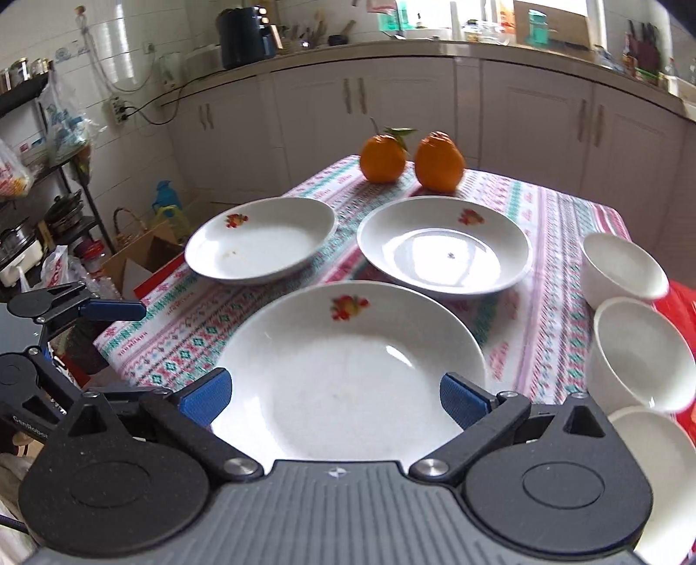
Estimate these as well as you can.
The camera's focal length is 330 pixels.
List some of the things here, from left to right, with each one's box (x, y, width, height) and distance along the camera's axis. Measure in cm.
1. cardboard box: [103, 223, 81, 75]; 104.4 cm
2. wicker basket: [113, 207, 35, 43]; 114.3 cm
3. blue plastic bottle: [152, 180, 30, 38]; 150.2 cm
4. white plate: [185, 197, 150, 87]; 39.9 cm
5. white plate: [212, 281, 274, 191]; 23.4 cm
6. white plate: [357, 196, 175, 101]; 34.8 cm
7. orange fruit: [360, 135, 47, 49]; 47.5 cm
8. orange fruit: [415, 132, 50, 62]; 43.1 cm

